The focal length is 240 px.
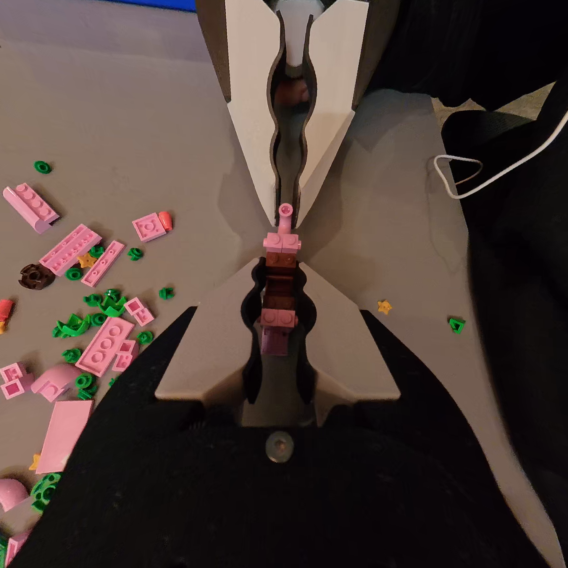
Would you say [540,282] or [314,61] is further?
[540,282]

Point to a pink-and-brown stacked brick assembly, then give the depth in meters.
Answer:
[280,295], 0.130 meters

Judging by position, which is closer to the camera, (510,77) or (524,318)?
(524,318)

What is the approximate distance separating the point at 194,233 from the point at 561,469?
0.833 ft

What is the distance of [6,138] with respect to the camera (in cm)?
16.9

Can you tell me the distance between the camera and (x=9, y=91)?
0.591 feet

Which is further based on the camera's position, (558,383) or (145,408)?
(558,383)

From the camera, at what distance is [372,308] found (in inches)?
6.53

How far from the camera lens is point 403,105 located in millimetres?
226

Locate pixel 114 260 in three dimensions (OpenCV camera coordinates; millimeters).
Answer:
(-109, -15, 152)

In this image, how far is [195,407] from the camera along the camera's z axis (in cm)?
6.1

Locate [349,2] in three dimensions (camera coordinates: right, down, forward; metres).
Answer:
(0.029, -0.123, 0.105)

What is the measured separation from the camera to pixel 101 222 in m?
0.160

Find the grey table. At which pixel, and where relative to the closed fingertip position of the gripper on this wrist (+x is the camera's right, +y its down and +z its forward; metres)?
(153, 123), offset (-0.102, -0.112, 0.035)

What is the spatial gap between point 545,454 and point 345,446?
0.169 m

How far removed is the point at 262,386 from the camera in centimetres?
14.3

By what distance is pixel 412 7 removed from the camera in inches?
7.00

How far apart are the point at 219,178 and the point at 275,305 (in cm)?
11.9

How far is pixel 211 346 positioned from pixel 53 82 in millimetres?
262
